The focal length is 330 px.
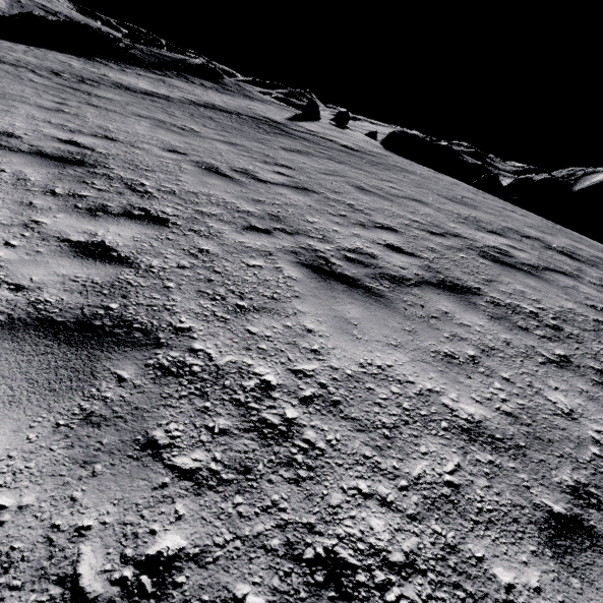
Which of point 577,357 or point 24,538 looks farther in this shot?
point 577,357

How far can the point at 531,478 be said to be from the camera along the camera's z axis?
1.99 m

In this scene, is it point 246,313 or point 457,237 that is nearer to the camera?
point 246,313

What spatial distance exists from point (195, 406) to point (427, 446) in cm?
144

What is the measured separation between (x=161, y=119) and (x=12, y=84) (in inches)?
141

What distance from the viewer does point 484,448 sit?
211cm

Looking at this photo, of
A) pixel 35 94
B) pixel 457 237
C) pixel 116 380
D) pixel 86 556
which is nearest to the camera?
pixel 86 556

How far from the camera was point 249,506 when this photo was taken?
4.84ft

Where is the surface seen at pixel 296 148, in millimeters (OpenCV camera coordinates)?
(-162, -5654, 12191)

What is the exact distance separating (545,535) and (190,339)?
2404 mm

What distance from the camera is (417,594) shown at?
1.33m

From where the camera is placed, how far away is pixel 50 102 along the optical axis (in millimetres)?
8283

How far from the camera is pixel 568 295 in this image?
17.7 feet

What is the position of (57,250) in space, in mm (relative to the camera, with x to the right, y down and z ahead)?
(-2080, -433, 2859)

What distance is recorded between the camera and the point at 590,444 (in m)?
2.39

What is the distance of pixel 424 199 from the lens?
9.82m

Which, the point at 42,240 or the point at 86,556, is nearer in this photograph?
the point at 86,556

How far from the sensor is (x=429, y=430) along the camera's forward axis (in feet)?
6.98

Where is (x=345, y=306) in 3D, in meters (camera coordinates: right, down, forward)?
(0.45, 0.05, 3.27)

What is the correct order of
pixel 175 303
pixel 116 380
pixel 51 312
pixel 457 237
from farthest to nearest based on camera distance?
pixel 457 237 → pixel 175 303 → pixel 51 312 → pixel 116 380

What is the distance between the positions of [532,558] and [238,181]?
6.52 meters

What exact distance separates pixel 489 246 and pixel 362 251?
3.84 meters

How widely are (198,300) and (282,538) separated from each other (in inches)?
73.5
